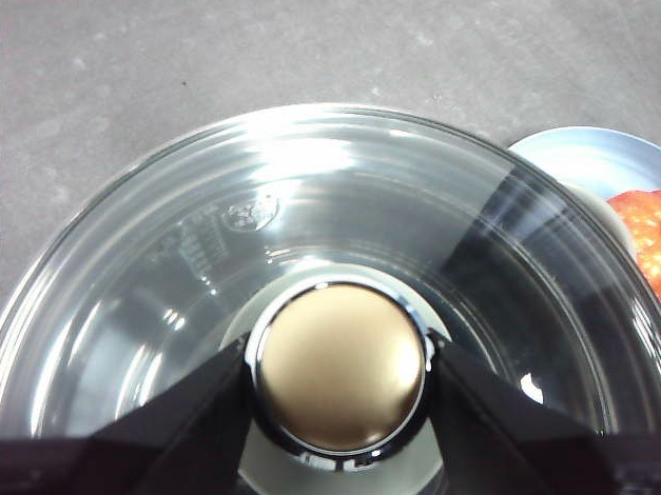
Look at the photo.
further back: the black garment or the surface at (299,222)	Not found.
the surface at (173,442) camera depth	3.2 inches.
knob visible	Yep.
